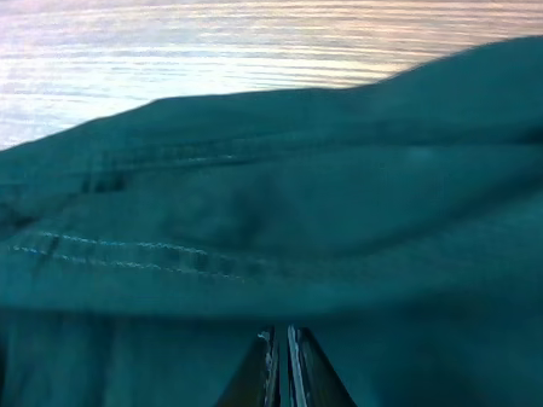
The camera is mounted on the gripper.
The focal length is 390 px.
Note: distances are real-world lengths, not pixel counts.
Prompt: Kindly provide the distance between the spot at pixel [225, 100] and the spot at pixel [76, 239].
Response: Approximately 105 mm

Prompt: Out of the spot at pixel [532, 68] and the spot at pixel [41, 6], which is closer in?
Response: The spot at pixel [532, 68]

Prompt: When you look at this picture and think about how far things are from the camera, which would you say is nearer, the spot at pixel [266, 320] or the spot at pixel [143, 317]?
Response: The spot at pixel [266, 320]

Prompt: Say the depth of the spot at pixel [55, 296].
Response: Approximately 199 mm

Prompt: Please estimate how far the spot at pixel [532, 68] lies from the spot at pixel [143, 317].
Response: Approximately 184 mm

